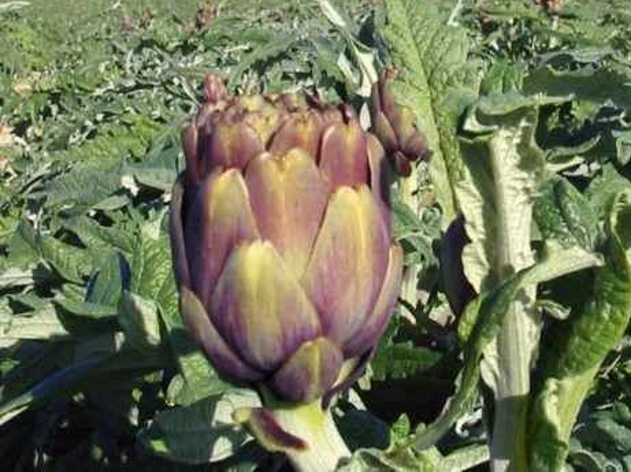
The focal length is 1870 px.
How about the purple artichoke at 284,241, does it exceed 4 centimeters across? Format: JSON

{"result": true}

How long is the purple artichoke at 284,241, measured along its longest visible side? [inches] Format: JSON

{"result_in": 4.8}

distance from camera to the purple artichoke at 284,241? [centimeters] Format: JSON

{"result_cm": 73.4}

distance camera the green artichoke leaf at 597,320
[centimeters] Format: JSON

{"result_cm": 79.9}

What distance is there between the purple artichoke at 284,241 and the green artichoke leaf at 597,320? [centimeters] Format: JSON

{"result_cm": 14.8}

